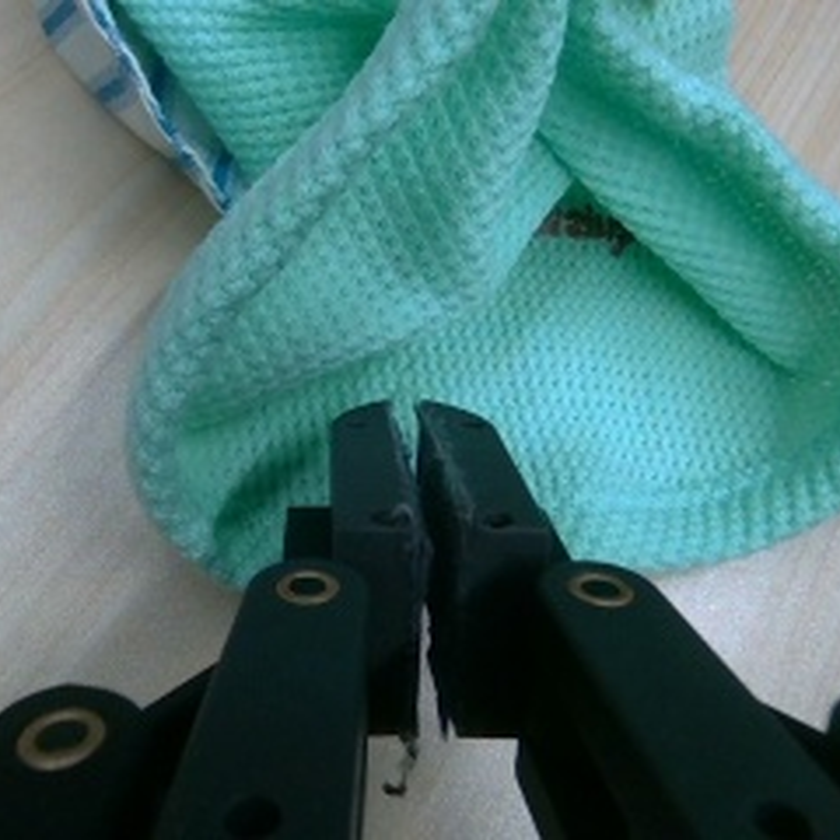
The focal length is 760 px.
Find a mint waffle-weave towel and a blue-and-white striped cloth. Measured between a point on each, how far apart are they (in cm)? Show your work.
Mint waffle-weave towel: pixel (687, 362), depth ~ 11.1 cm
Blue-and-white striped cloth: pixel (124, 78), depth ~ 12.1 cm
Difference across the image ~ 9.7 cm
Depth difference = 12.1 - 11.1 = 1.0 cm
Straight-line distance = sqrt(difference across the image**2 + depth difference**2) = sqrt(9.7**2 + 1.0**2) = 9.8 cm
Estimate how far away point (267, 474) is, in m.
0.097
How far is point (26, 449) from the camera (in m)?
0.112
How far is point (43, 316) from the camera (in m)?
0.119
